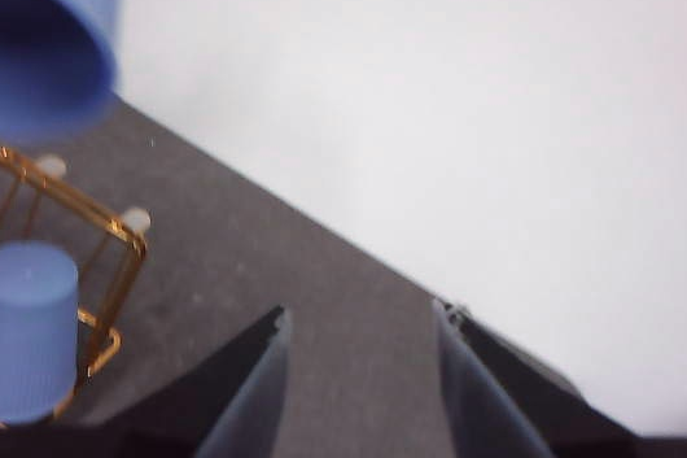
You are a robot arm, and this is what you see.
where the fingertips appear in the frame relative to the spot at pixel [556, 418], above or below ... above
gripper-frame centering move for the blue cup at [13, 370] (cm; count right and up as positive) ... [-22.7, -15.9]
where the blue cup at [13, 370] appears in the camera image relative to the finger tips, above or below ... below
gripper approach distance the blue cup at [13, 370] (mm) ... 194
